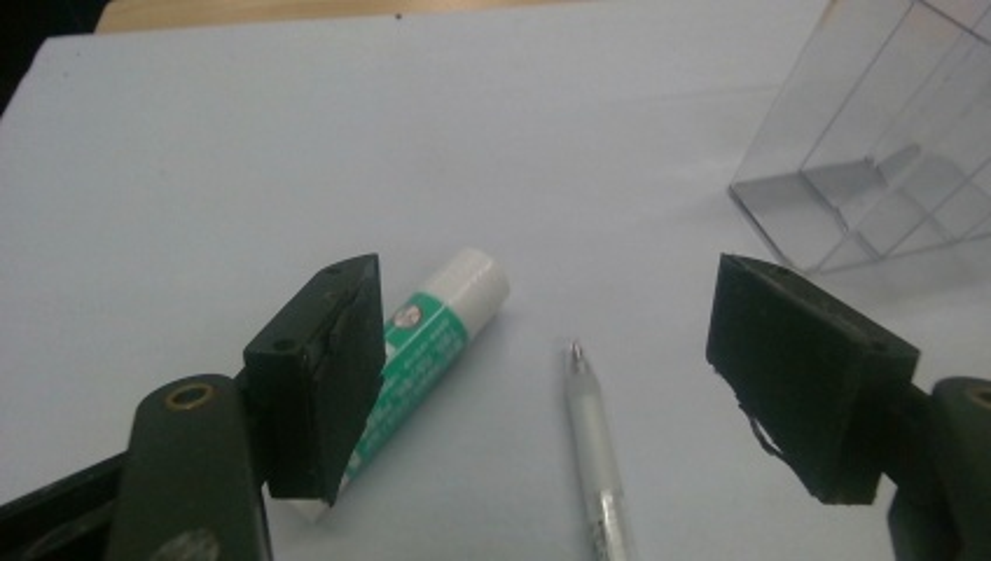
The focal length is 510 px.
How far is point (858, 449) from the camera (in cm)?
7.0
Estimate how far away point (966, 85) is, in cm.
14.1
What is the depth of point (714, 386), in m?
0.181
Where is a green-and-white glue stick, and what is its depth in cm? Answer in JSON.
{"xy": [426, 340], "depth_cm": 15.9}
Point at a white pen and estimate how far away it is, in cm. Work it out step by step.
Location: (599, 449)
Opposite edges: (576, 455), (613, 448)
Apparent span = √((613 - 576)² + (455 - 448)²) = 38 px
Actual span ≈ 1.2 cm
Depth = focal length · actual span / apparent span = 510 · 1.2 / 38 = 16.1 cm
